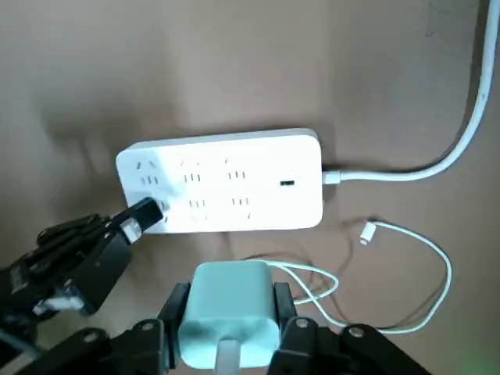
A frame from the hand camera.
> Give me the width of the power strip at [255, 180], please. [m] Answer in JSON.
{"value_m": 0.089}
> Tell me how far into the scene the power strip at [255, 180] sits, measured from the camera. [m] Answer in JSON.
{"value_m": 0.265}
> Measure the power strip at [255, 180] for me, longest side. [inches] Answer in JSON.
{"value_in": 7.1}
